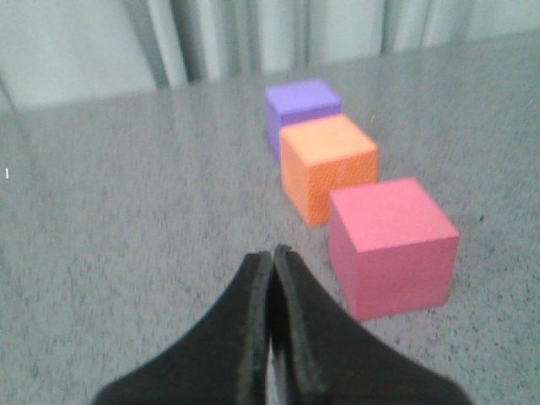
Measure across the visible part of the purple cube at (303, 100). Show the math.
True size ≈ 7.5 cm
Edge pixels: (267, 128), (325, 83)
Apparent size = sqrt((325 - 267)^2 + (128 - 83)^2) = 73 px
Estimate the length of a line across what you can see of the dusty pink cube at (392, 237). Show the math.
True size ≈ 8.2 cm
Edge pixels: (382, 182), (407, 311)
Apparent size = sqrt((407 - 382)^2 + (311 - 182)^2) = 131 px
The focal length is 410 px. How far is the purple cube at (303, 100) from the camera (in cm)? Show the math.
Depth = focal length * true size / apparent size = 410 * 7.5 / 73 = 42.1 cm
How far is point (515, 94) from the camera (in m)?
0.504
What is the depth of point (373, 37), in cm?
64.4
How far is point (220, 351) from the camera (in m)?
0.068
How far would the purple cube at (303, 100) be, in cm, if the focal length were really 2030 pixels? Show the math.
Depth = focal length * true size / apparent size = 2030 * 7.5 / 73 = 208.6 cm
